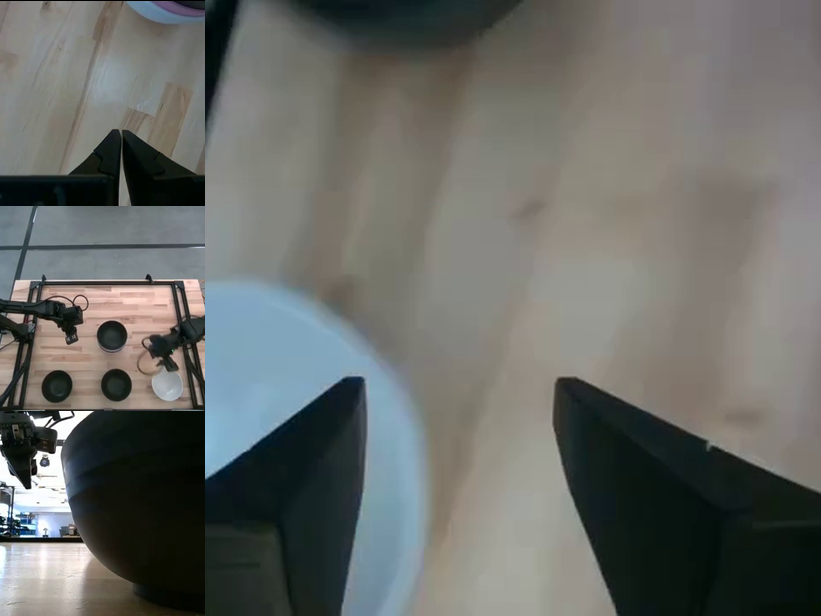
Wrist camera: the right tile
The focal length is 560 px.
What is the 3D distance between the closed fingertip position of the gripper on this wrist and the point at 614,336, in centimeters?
14.0

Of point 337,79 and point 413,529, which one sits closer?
point 413,529

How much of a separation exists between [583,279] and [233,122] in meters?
0.199

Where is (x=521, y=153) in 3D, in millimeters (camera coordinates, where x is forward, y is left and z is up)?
(251, -3, 69)

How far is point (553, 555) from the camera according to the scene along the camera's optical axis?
9.39 inches

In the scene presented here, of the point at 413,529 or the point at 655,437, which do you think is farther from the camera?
the point at 413,529

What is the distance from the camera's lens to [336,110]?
0.266 metres

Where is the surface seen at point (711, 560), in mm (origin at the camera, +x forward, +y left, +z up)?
(66, -22, -28)

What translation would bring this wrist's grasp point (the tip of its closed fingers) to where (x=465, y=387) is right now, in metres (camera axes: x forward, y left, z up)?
(0.139, 0.014, -0.017)

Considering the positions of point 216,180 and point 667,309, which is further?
point 216,180

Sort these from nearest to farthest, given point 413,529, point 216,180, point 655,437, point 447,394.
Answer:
point 655,437 → point 413,529 → point 447,394 → point 216,180

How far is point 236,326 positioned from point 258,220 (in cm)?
6.2

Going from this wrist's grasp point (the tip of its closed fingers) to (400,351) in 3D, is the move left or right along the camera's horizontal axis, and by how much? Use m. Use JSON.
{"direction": "left", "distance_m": 0.045}

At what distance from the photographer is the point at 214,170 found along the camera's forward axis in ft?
0.900

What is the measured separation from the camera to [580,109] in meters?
0.248

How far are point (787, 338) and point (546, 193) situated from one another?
0.110 metres

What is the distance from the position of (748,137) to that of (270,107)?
8.78 inches

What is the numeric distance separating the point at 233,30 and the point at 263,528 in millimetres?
312

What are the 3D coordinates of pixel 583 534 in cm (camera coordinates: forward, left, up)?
(23.7, -2.8, -9.4)

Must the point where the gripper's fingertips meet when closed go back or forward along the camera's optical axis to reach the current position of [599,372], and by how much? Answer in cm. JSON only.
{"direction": "forward", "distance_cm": 13.1}

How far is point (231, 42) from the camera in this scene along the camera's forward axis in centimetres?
27.7

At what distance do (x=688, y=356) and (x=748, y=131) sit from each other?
0.093 meters

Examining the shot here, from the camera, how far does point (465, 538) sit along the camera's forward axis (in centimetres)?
24.4

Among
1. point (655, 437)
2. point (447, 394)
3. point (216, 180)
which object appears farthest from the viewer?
point (216, 180)

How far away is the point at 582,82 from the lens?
9.80 inches

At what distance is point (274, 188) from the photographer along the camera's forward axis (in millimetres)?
268

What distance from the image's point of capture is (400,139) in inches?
10.22
